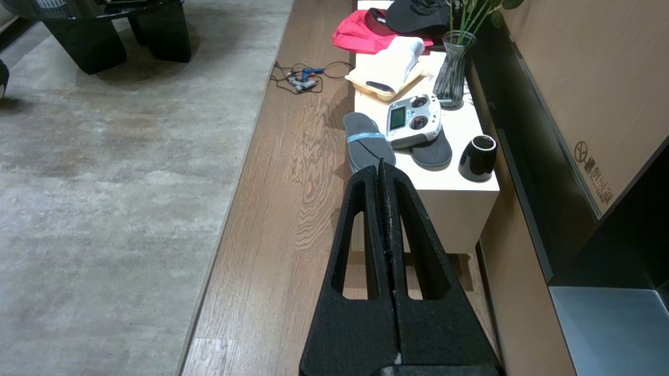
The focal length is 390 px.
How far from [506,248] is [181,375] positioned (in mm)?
979

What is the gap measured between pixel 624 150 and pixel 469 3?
66.1cm

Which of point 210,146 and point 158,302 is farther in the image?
point 210,146

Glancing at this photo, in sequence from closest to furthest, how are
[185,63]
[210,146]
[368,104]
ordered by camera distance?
[368,104], [210,146], [185,63]

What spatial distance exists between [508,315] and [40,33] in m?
2.971

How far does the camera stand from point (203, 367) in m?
1.090

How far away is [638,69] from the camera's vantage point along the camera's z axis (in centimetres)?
62.3

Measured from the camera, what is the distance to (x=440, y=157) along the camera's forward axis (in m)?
1.029

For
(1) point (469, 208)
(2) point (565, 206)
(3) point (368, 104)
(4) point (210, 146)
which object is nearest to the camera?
(2) point (565, 206)

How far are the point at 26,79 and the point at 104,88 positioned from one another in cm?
45.4

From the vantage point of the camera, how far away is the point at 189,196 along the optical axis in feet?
4.957

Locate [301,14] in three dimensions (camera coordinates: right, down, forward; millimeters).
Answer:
(-220, -1148, 2541)

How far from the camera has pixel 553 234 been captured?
854mm

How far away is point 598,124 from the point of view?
2.366 ft

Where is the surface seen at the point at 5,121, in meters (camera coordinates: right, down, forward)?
(-1.548, -0.312, 1.845)

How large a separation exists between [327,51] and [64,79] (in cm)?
141.5

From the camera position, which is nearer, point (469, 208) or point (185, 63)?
point (469, 208)

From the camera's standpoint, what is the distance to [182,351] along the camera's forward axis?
3.661 ft

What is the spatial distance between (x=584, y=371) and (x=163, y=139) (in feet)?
5.605

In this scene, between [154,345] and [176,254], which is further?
[176,254]

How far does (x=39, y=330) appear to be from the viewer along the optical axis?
3.841 feet

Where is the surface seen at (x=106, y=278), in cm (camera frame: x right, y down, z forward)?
(-75.0, 29.9, 128.0)

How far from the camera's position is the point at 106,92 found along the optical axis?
1.986 metres
